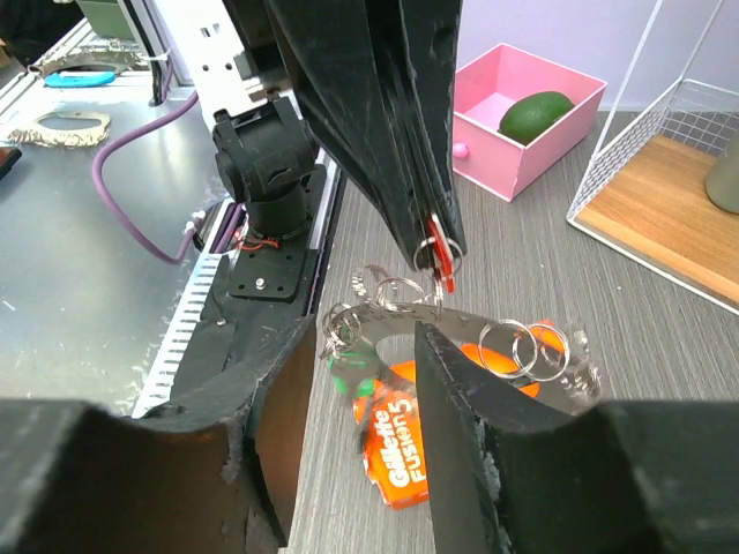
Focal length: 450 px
The green fruit at pixel (539, 110) lies ahead of the gripper tips, along the gripper axis, by thirty-eight centimetres.
From the hand's current position, the green fruit at pixel (539, 110) is to the right.
